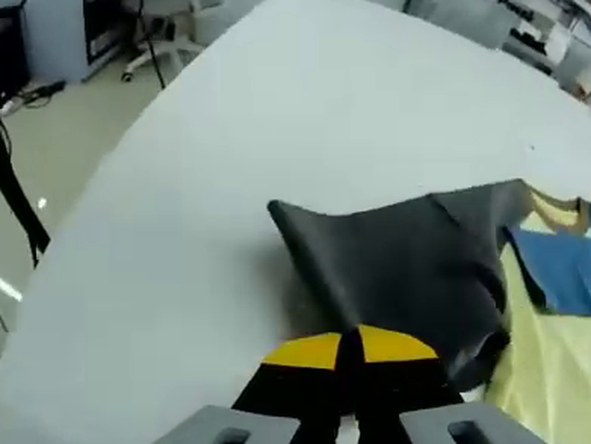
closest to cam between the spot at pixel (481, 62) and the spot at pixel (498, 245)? the spot at pixel (498, 245)
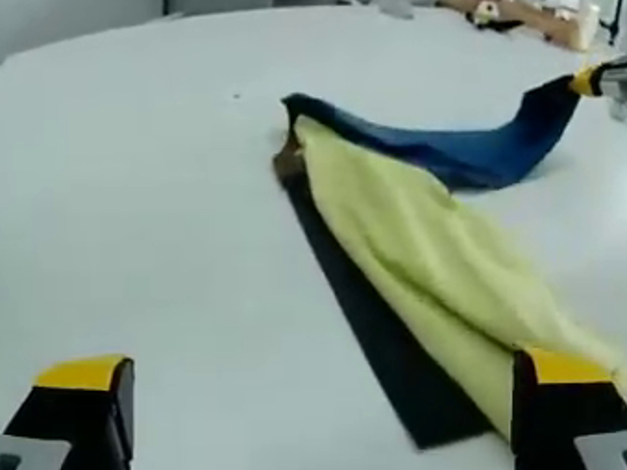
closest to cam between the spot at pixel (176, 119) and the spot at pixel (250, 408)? the spot at pixel (250, 408)
